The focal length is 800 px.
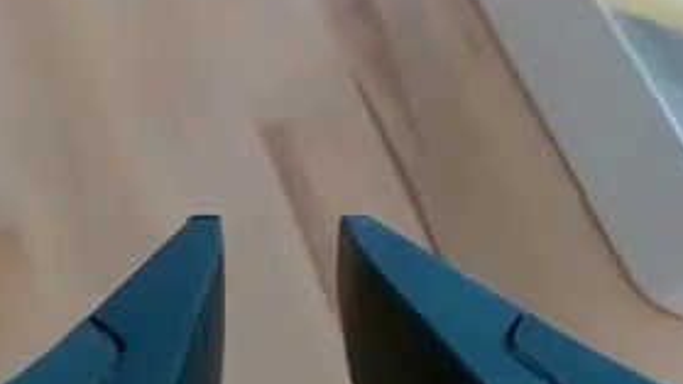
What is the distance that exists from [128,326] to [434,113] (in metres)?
0.25

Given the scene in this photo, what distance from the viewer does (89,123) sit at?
0.861 feet

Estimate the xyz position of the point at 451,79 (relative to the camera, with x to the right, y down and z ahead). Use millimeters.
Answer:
(42, -44, 319)

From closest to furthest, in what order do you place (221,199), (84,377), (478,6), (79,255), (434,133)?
(84,377) → (79,255) → (221,199) → (434,133) → (478,6)

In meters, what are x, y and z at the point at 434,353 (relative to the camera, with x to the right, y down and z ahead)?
(0.008, 0.015, 0.078)

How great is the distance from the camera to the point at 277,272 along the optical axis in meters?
0.27

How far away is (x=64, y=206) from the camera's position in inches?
9.82

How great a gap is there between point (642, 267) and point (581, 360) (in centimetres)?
24.5

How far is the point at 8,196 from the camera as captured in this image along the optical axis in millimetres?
244

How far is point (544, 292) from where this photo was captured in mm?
297

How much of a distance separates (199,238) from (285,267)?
6.79 inches

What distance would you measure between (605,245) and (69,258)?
0.19 meters

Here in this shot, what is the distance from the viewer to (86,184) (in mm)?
254

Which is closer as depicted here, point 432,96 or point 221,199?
point 221,199

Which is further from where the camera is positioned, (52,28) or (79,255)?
(52,28)

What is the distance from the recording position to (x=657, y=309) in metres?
0.31

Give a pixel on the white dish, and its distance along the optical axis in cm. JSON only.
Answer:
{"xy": [593, 55], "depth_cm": 28.8}

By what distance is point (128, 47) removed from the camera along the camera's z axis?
27.7 cm
